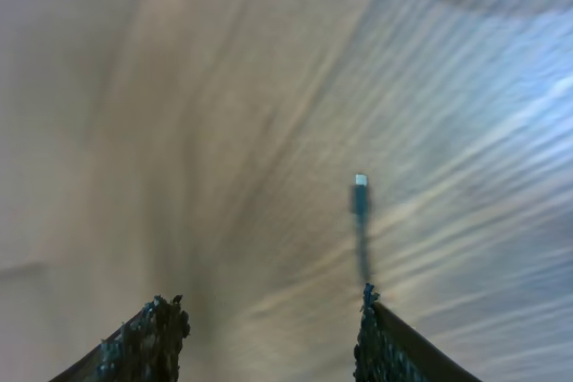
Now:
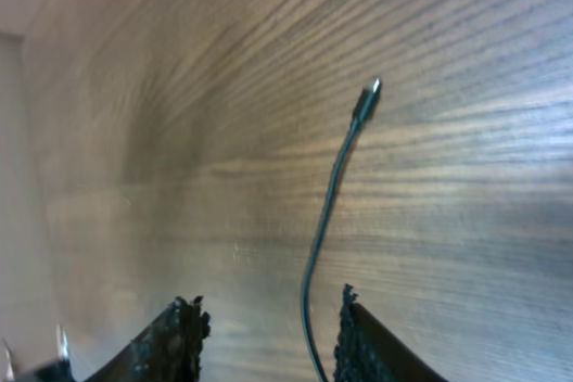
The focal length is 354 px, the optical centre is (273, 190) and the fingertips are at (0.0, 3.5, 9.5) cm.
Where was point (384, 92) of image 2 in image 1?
[371, 182]
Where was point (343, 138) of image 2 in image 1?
[354, 235]
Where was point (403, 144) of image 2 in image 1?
[410, 218]
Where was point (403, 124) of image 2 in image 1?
[398, 200]
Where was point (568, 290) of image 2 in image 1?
out of view
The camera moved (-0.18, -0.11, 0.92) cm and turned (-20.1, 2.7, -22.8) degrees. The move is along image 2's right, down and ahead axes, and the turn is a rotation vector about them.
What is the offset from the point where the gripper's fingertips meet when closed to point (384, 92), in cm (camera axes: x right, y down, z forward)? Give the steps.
Match in image 1: (371, 182)
Lens distortion: small
With the camera's turn undone = (371, 182) rotated by (20.1, -2.7, 22.8) degrees = (379, 94)
Parallax in x = 379 - 384 = -5 px, too small to triangulate
Depth ≈ 22.5 cm
Right of the camera = (x - centre x) · depth / focal length = (384 - 273) · 22.5 / 354 = 7.1 cm
Down from the camera = (y - centre y) · depth / focal length = (92 - 190) · 22.5 / 354 = -6.2 cm
From the fingertips = (right, down, depth) - fingertips = (7.1, -6.2, 22.5) - (0.0, 3.5, 9.5) = (7.1, -9.7, 13.0) cm
Is that point where the fingertips would close? no
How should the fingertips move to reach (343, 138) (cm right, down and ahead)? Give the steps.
Match in image 1: (354, 235)
Lens distortion: small
With the camera's turn undone = (354, 235) rotated by (20.1, -2.7, 22.8) degrees = (338, 138)
Parallax in x = 338 - 343 = -5 px, too small to triangulate
Depth ≈ 25.0 cm
Right of the camera = (x - centre x) · depth / focal length = (343 - 273) · 25.0 / 354 = 4.9 cm
Down from the camera = (y - centre y) · depth / focal length = (138 - 190) · 25.0 / 354 = -3.7 cm
From the fingertips = (right, down, depth) - fingertips = (4.9, -3.7, 25.0) - (0.0, 3.5, 9.5) = (4.9, -7.2, 15.5) cm
Is that point where the fingertips would close? no
